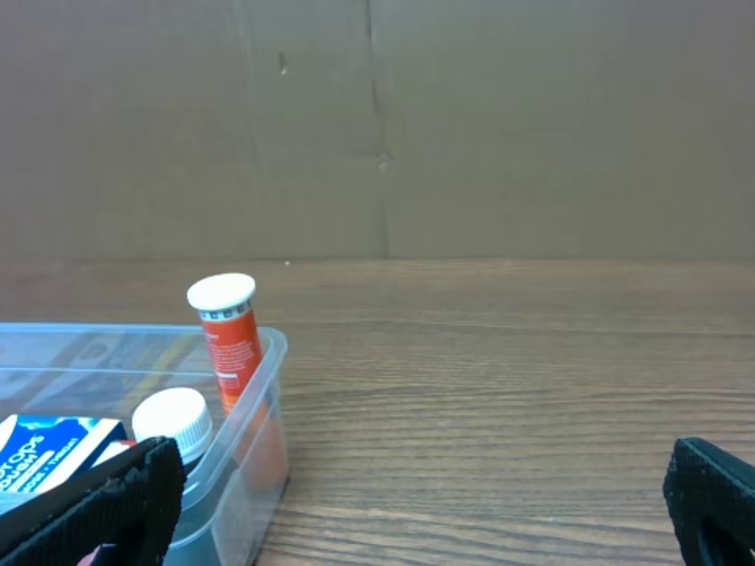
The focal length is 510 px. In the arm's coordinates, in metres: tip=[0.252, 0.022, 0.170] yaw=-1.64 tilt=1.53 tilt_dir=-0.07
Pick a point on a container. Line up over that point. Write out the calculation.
Container: pixel (84, 370)
Going straight down, the gripper lands: below the picture
Error right in the picture ≈ -0.227 m
Error up in the picture ≈ 0.204 m
Picture right, in the arm's axes = (cos(yaw), sin(yaw)) = (cos(-1.64), sin(-1.64)) = (-0.069, -0.998)
Picture up, in the arm's axes = (-sin(yaw), cos(yaw)) = (0.998, -0.069)
Move = error right * picture right + error up * picture up = -0.227 * (-0.069, -0.998) + 0.204 * (0.998, -0.069) = (0.219, 0.212) m
Target = tip + move = (0.252, 0.022) + (0.219, 0.212) = (0.471, 0.234) m
Length of the move = sqrt(0.219^2 + 0.212^2) = 0.305 m
Lined up before moving (within 0.02 m)? 0.305 >= 0.02, so no
